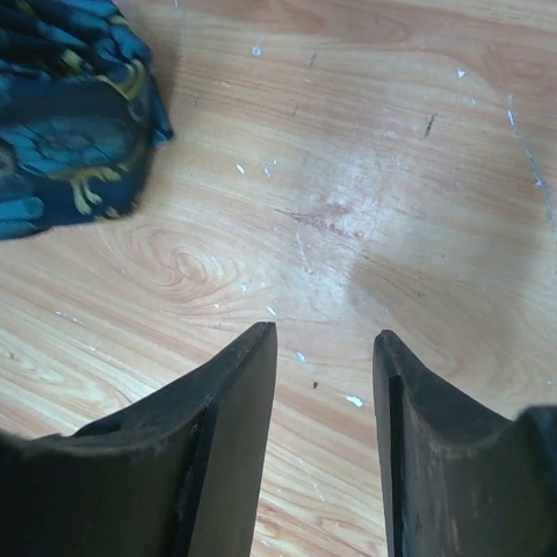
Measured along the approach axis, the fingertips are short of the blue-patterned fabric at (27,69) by 5.4 cm.
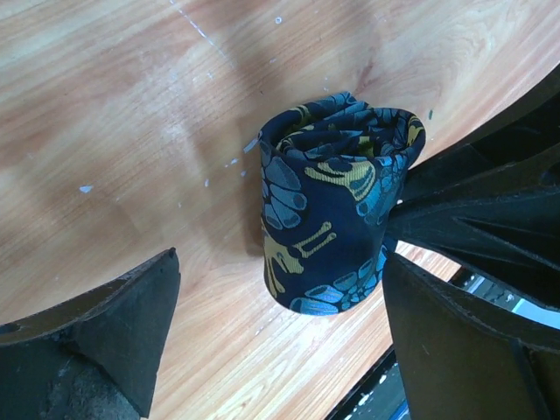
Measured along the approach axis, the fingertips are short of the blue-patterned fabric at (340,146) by 4.6 cm.
